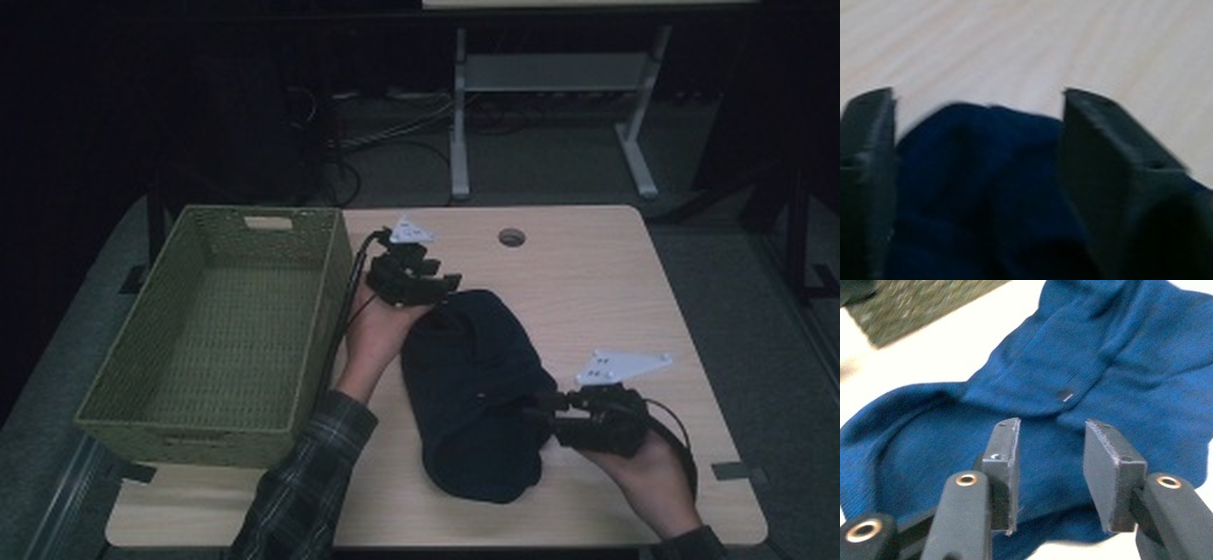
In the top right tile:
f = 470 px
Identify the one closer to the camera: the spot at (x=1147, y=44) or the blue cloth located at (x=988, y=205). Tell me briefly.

the blue cloth located at (x=988, y=205)

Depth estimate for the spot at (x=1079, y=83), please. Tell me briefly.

Its depth is about 29 cm.

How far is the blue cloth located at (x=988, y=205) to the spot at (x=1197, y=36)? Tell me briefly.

Approximately 21 cm.

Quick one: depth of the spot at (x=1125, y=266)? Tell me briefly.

Somewhere near 8 cm.

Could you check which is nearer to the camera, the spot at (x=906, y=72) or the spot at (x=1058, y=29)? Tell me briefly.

The spot at (x=906, y=72) is nearer the lens.

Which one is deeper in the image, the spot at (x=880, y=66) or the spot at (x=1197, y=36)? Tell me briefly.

The spot at (x=1197, y=36) is the farther one.

